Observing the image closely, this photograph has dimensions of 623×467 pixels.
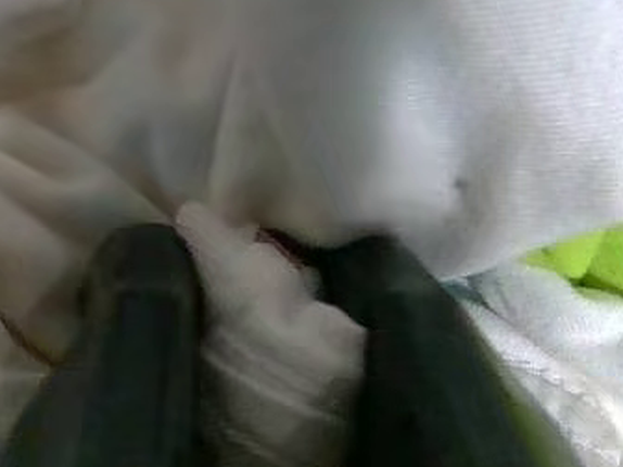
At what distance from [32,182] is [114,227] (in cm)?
1.2

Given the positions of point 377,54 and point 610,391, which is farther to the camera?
point 610,391

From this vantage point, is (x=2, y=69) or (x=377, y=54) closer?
(x=377, y=54)

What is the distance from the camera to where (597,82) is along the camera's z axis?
0.073 metres

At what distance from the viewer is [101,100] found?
0.313ft

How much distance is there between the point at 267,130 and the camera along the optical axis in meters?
0.087

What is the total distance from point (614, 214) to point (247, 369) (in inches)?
1.64

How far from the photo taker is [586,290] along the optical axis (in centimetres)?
10.9

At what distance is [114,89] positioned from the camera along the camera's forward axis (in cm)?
9.5

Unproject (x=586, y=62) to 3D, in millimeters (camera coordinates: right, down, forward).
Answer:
(25, -16, 72)

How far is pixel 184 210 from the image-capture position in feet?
0.291

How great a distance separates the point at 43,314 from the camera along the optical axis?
0.287 feet

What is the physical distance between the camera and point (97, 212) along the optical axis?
93 millimetres

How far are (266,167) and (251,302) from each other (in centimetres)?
1.9

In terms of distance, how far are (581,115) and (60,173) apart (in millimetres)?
60

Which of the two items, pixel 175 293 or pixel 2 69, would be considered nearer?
pixel 175 293

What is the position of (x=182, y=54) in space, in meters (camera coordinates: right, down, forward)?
(-0.017, -0.023, 0.095)

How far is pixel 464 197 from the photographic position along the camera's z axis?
83 millimetres

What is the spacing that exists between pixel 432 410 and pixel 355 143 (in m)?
0.028

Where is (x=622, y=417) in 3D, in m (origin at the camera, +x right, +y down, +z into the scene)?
(0.041, 0.024, 0.108)
